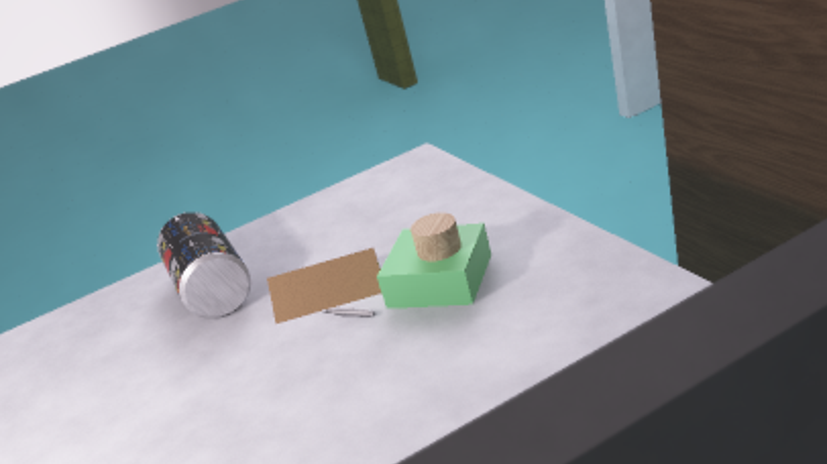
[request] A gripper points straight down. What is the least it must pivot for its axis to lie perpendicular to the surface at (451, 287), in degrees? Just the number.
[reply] 90
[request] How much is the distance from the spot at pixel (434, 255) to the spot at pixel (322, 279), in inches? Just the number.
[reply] 5
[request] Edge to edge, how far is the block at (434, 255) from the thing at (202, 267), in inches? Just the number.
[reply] 5
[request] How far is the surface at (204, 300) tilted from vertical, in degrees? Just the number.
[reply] 0
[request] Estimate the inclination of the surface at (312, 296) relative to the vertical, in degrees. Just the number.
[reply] 62
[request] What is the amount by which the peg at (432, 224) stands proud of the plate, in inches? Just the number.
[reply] 1
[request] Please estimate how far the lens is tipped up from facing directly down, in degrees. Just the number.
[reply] 63
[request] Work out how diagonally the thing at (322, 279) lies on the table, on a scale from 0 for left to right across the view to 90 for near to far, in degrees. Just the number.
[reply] 9
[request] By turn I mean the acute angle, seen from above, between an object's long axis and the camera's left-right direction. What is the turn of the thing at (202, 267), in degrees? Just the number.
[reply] 66
